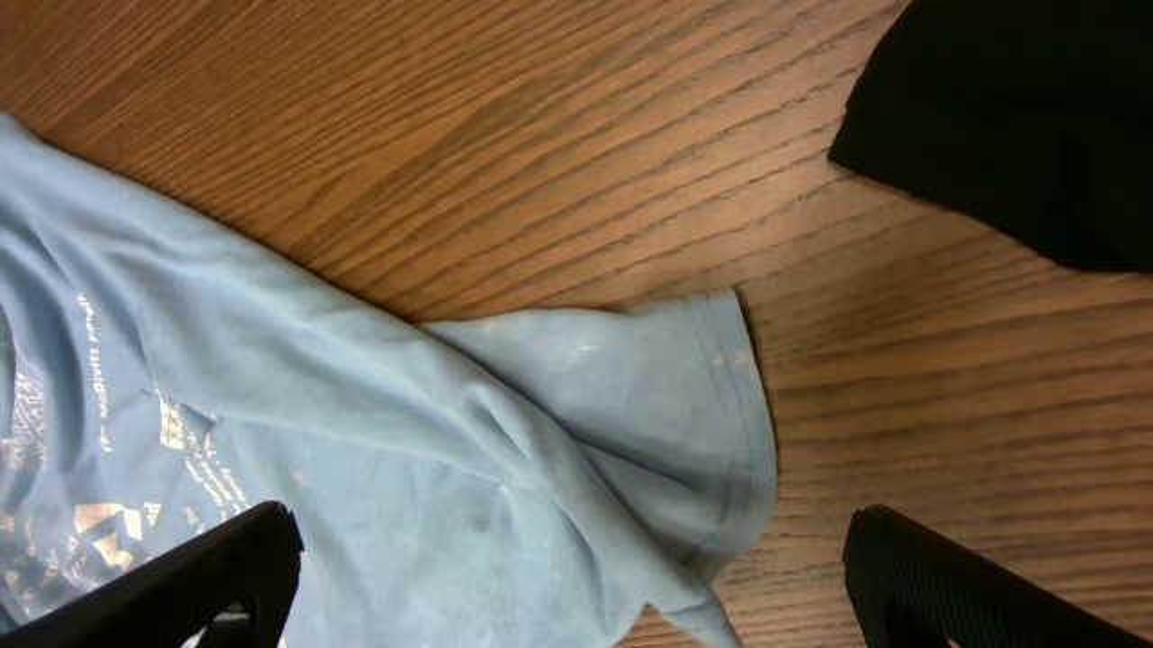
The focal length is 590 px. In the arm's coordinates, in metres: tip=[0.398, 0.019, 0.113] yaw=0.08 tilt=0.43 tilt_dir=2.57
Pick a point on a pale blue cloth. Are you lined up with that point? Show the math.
Pale blue cloth: at (514, 459)
Spot straight below the gripper: (690, 366)
Error right in the picture ≈ -0.069 m
Error up in the picture ≈ -0.045 m
Picture right, in the arm's axes = (cos(yaw), sin(yaw)) = (cos(0.08), sin(0.08)) = (0.997, 0.080)
Picture up, in the arm's axes = (-sin(yaw), cos(yaw)) = (-0.080, 0.997)
Move = error right × picture right + error up × picture up = -0.069 × (0.997, 0.080) + (-0.045) × (-0.080, 0.997) = (-0.065, -0.050) m
Target = tip + move = (0.398, 0.019) + (-0.065, -0.050) = (0.333, -0.031) m
Length of the move = √((-0.065)² + (-0.050)²) = 0.082 m
Lined up (within 0.02 m)? 0.082 ≥ 0.02, so no
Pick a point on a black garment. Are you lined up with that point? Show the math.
Black garment: at (998, 123)
Spot straight below the gripper: (690, 366)
Error right in the picture ≈ 0.081 m
Error up in the picture ≈ 0.078 m
Picture right, in the arm's axes = (cos(yaw), sin(yaw)) = (cos(0.08), sin(0.08)) = (0.997, 0.080)
Picture up, in the arm's axes = (-sin(yaw), cos(yaw)) = (-0.080, 0.997)
Move = error right × picture right + error up × picture up = 0.081 × (0.997, 0.080) + 0.078 × (-0.080, 0.997) = (0.075, 0.084) m
Target = tip + move = (0.398, 0.019) + (0.075, 0.084) = (0.473, 0.103) m
Length of the move = √(0.075² + 0.084²) = 0.113 m
Lined up (within 0.02 m)? 0.113 ≥ 0.02, so no
